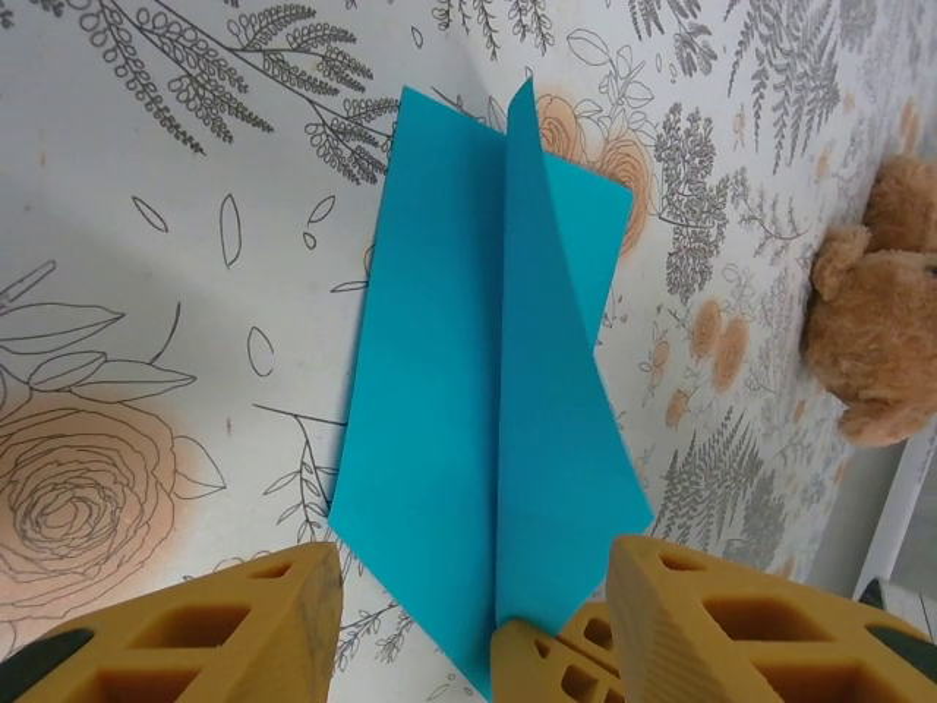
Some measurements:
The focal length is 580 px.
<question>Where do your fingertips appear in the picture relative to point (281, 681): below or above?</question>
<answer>above</answer>
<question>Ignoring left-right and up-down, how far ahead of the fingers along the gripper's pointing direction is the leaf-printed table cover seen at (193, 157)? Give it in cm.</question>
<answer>3.4 centimetres</answer>
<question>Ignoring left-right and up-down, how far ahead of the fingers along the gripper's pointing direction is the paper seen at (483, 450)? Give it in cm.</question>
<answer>7.1 centimetres</answer>
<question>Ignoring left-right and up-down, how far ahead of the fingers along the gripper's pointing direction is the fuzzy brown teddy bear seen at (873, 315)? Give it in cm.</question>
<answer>24.6 centimetres</answer>
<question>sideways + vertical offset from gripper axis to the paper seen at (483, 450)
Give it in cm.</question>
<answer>0.4 centimetres right, then 2.7 centimetres down</answer>
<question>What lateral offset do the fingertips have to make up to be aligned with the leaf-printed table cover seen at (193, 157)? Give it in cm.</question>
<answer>4.9 centimetres left</answer>
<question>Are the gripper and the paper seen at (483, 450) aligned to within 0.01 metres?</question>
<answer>no</answer>
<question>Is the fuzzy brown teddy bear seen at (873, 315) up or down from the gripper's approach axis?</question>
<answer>down</answer>
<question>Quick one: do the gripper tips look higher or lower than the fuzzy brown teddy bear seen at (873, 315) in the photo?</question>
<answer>lower</answer>
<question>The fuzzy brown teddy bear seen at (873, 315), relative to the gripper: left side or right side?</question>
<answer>right</answer>
